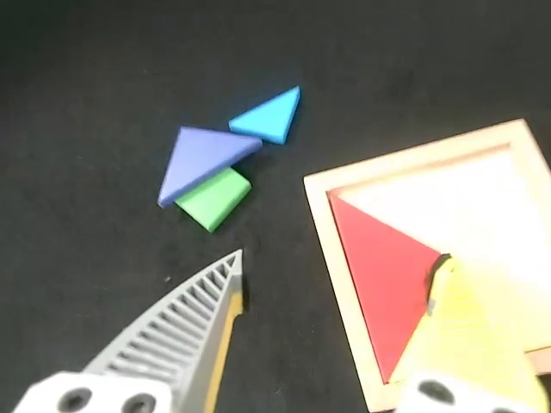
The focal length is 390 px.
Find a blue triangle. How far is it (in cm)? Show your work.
Pixel: (270, 114)
Edges: (262, 104), (283, 144)
Size in pixels = √((283 − 262)² + (144 − 104)²) = 45 px
Actual size ≈ 2.6 cm
Distance = focal length × actual size / size in pixels = 390 × 2.6 / 45 = 22.5 cm
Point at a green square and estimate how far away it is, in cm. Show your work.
Pixel: (214, 197)
Edges: (193, 218), (235, 170)
Size in pixels = √((235 − 193)² + (218 − 170)²) = 64 px
Actual size ≈ 3.5 cm
Distance = focal length × actual size / size in pixels = 390 × 3.5 / 64 = 21.3 cm
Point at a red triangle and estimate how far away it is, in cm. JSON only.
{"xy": [382, 274], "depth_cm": 19.2}
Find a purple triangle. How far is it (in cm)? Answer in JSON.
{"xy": [202, 156], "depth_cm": 21.2}
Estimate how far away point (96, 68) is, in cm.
26.0
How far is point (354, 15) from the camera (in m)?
0.245
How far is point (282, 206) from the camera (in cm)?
21.5
